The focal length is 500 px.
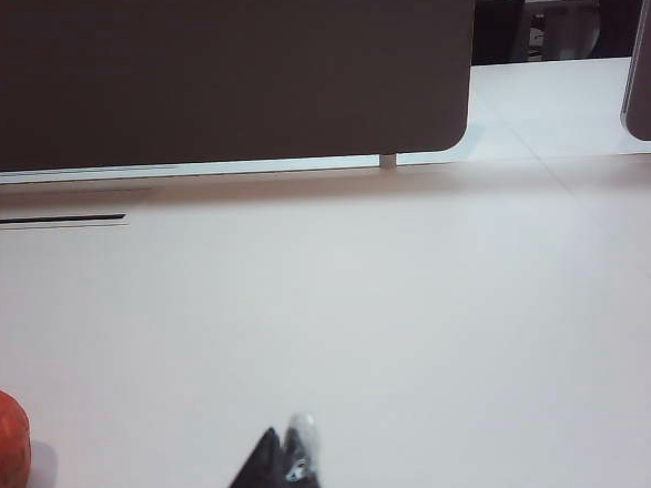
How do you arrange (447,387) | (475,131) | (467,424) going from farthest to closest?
(475,131)
(447,387)
(467,424)

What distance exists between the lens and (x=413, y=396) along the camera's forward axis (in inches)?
12.66

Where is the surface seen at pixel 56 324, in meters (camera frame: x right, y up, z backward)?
(-0.221, -0.066, -0.420)

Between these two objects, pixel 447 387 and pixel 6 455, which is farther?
pixel 447 387

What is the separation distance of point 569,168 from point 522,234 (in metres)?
0.215

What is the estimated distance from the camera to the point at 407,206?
23.00 inches

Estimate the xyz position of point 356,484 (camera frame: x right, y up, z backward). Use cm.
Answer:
(1.6, -12.7, -26.8)

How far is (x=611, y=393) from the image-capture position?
1.027 feet

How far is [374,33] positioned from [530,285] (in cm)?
36.2

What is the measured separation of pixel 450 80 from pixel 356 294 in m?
0.349

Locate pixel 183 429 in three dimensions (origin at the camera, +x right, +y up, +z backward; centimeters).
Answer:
(-8.6, -11.3, -31.0)

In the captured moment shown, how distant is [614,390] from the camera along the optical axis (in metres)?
0.315

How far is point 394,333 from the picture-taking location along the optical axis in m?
0.380

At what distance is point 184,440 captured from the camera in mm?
303

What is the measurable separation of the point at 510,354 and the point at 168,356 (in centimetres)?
24.5

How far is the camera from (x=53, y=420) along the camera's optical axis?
12.75 inches

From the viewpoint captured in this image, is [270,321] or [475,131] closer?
[270,321]

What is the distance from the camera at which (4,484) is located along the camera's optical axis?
247mm

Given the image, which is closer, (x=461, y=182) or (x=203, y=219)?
(x=203, y=219)

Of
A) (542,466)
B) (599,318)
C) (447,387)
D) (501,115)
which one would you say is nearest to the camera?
(542,466)

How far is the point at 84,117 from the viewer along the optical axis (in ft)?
2.226

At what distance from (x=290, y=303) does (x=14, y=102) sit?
0.512 metres

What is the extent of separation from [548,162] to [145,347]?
1.858ft
